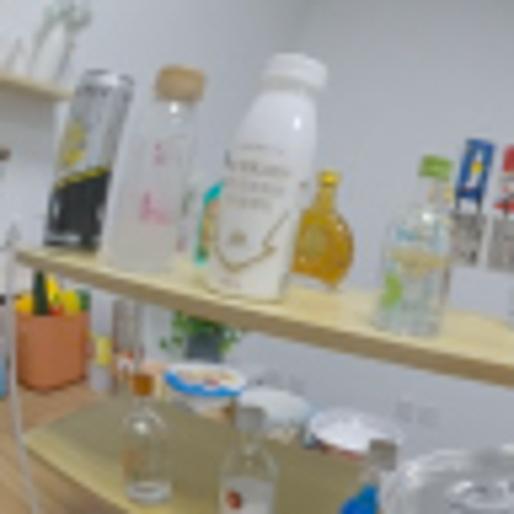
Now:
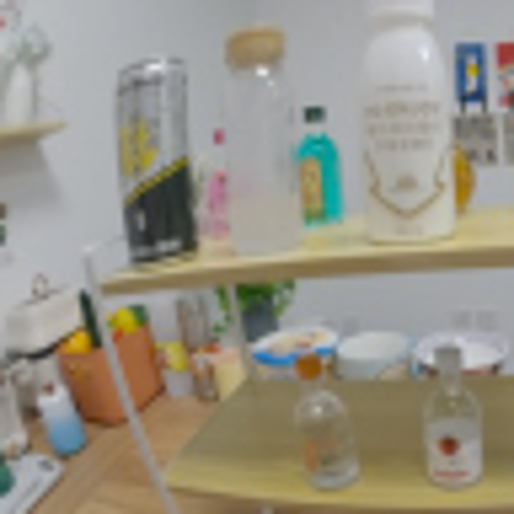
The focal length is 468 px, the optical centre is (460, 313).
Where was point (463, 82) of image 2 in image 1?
[464, 178]
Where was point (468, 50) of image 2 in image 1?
[478, 147]
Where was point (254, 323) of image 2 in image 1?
[197, 351]
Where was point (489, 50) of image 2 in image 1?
[499, 152]
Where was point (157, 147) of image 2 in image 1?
[85, 150]
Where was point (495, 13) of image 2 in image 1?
out of view
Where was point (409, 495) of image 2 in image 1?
out of view
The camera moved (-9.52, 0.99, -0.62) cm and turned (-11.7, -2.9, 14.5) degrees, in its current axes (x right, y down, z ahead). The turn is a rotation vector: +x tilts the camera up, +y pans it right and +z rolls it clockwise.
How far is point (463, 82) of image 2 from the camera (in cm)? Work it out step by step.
Same point in image 1: (464, 178)
Lens distortion: too large to triangulate
Depth by eye ≈ 183.3 cm
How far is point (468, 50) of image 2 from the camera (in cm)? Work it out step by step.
Same point in image 1: (478, 147)
Lens distortion: too large to triangulate
Depth by eye ≈ 178.3 cm
